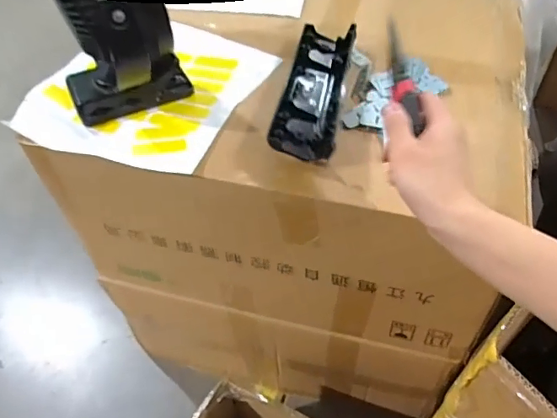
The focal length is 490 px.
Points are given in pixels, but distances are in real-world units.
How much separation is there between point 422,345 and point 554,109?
1.028 m

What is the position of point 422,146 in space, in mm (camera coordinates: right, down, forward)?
(111, -48, 368)

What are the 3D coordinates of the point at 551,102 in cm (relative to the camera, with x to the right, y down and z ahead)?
(78.1, -30.5, 133.7)

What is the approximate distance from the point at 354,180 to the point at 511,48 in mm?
336

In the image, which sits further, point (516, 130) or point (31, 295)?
point (31, 295)

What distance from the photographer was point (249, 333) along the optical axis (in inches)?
29.90

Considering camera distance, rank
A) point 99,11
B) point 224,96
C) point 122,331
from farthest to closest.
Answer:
1. point 122,331
2. point 224,96
3. point 99,11

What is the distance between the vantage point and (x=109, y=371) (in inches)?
36.49

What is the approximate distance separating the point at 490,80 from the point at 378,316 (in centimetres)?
32.9

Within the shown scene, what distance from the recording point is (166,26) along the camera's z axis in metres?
0.461

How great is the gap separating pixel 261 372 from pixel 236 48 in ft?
1.757

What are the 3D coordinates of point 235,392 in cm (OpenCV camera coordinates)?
(-6.1, 26.2, 70.2)

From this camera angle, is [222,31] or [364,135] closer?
[364,135]

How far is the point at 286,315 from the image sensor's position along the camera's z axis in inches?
26.88

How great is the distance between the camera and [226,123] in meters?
0.559

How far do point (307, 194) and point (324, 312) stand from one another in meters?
0.217

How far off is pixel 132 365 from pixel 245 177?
57.9 cm

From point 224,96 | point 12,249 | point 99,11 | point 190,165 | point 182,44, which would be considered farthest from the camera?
point 12,249

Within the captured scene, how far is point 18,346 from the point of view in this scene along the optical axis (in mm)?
972

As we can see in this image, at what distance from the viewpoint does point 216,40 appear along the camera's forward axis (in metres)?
0.675

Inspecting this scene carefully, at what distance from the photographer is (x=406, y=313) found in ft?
1.936

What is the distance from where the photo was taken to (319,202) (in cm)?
48.8

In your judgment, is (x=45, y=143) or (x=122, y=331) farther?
(x=122, y=331)
